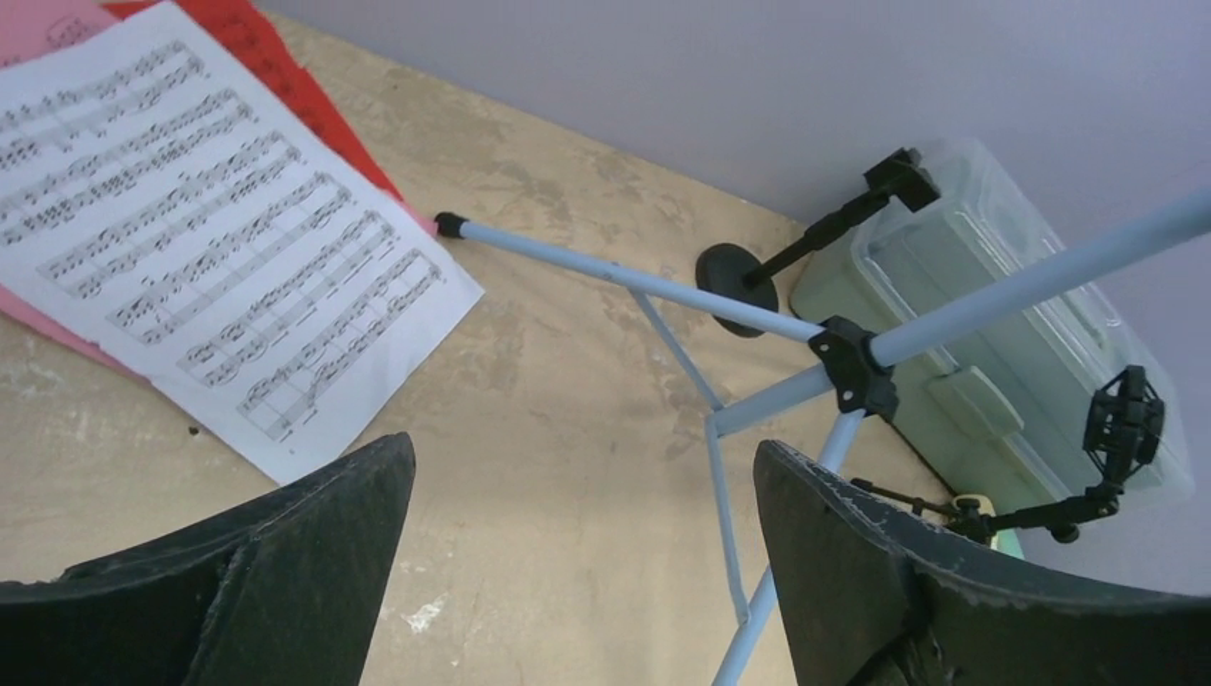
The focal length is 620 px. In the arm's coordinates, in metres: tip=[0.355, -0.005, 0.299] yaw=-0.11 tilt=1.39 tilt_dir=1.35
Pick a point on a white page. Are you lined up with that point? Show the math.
White page: at (203, 243)
Spot straight below the gripper: (344, 595)
Gap right in the image ~ -0.131 m
Gap up in the image ~ 0.199 m
Image right, in the arm's axes = (cos(yaw), sin(yaw)) = (cos(-0.11), sin(-0.11)) = (0.994, -0.110)
Image up, in the arm's axes = (-sin(yaw), cos(yaw)) = (0.110, 0.994)
Move = gap right * image right + gap up * image up = -0.131 * (0.994, -0.110) + 0.199 * (0.110, 0.994) = (-0.108, 0.212) m
New position = tip + move = (0.355, -0.005) + (-0.108, 0.212) = (0.247, 0.207) m
Distance to move = sqrt((-0.108)**2 + 0.212**2) = 0.238 m
Lined up (within 0.02 m)? 0.238 >= 0.02, so no
